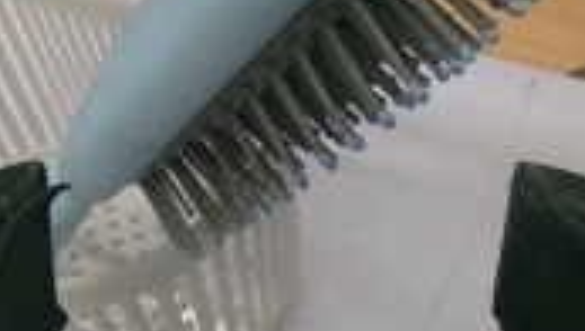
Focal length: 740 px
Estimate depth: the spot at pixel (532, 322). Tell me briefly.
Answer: Around 99 millimeters.
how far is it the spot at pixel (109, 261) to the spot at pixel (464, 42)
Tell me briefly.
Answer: approx 180 millimeters
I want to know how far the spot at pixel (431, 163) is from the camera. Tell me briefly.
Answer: 276 millimeters.
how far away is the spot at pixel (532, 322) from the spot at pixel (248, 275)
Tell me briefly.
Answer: ~98 millimeters
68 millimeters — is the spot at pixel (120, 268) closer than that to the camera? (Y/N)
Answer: N
